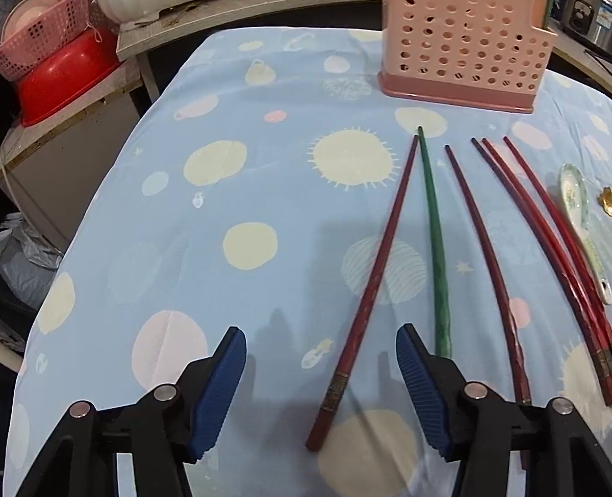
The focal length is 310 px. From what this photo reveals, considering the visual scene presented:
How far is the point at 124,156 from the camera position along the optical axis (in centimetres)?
25.5

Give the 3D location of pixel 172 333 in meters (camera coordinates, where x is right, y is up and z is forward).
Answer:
(-0.074, -0.047, 0.159)

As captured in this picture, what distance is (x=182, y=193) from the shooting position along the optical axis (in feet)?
0.71

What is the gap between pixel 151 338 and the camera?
15.7 centimetres

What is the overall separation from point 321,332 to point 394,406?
5.4 cm

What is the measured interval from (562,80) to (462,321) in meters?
0.43

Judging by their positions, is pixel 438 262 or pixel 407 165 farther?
pixel 407 165

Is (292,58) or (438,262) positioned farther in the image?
(292,58)

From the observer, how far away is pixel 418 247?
18.3 cm

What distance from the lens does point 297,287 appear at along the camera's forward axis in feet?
0.57

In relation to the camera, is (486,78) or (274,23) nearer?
(486,78)

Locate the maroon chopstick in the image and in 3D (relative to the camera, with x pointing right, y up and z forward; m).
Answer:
(371, 294), at (0.035, -0.025, 0.168)

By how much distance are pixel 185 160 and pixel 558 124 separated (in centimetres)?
39.8

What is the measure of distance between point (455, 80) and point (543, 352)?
0.852 feet

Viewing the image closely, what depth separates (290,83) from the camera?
29.9 centimetres

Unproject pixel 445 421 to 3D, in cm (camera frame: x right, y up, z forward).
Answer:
(3.4, -4.3, 6.3)

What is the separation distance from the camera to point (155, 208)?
0.695ft

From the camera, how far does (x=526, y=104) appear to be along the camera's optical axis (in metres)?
0.26
